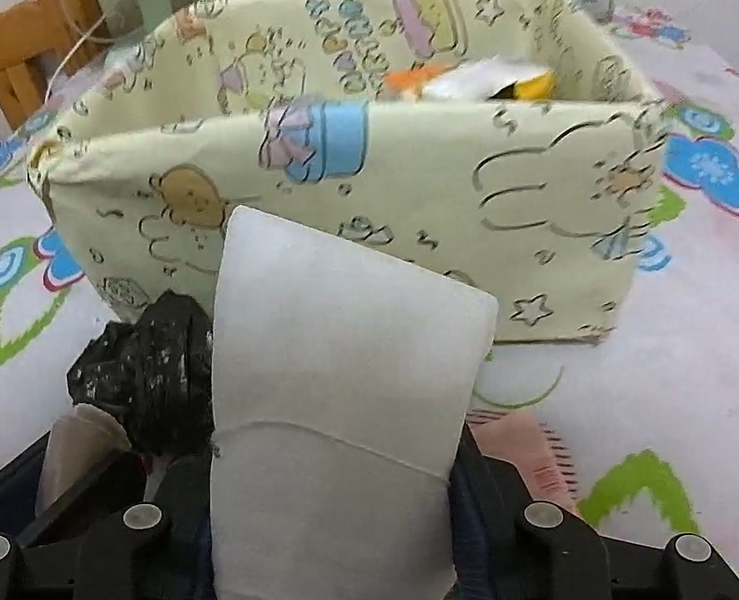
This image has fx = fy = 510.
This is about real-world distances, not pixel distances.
**Calculate the distance from point [152, 66] to point [665, 264].**
about 250 mm

**Has point [679, 519] got more than 60 mm of space between it and the camera? (Y/N)**
Y

**Is point [665, 264] nearer the camera than point [238, 243], or is it the reverse?**
point [238, 243]

**What distance separates point [152, 66] from the camera?**
about 202 mm

**Next, the distance between point [207, 355] and point [289, 327].**
about 69 mm

